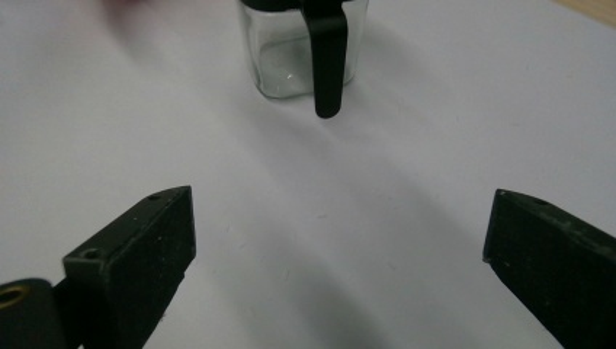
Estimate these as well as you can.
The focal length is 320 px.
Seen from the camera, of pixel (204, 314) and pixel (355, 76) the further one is pixel (355, 76).
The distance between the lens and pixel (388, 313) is 153 millimetres.
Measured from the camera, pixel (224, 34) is 254 millimetres away.
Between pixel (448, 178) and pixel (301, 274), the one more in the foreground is pixel (301, 274).
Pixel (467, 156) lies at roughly 199 millimetres from the camera.
